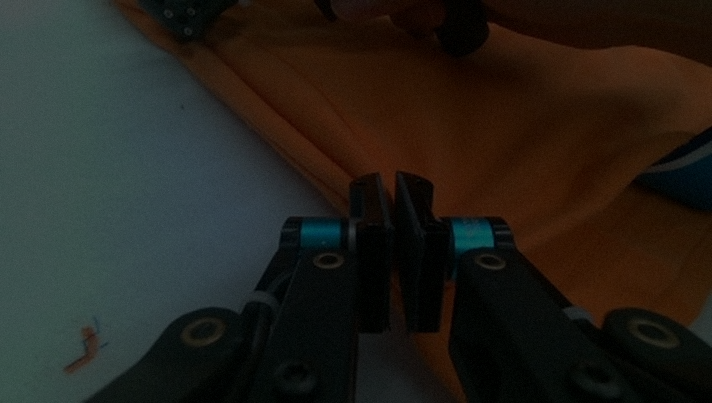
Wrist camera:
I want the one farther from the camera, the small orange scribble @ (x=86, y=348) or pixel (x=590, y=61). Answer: Pixel (x=590, y=61).
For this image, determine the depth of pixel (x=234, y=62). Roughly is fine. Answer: 157mm.
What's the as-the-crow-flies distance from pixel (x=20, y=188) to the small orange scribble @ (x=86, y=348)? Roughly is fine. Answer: 62mm.
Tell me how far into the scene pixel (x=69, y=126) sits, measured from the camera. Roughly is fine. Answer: 136mm.
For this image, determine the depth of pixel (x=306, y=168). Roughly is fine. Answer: 119mm.
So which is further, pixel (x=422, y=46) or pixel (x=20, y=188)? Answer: Pixel (x=422, y=46).
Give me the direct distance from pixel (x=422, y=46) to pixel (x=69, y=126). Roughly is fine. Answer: 157mm.
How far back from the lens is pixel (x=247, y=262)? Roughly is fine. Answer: 115mm.
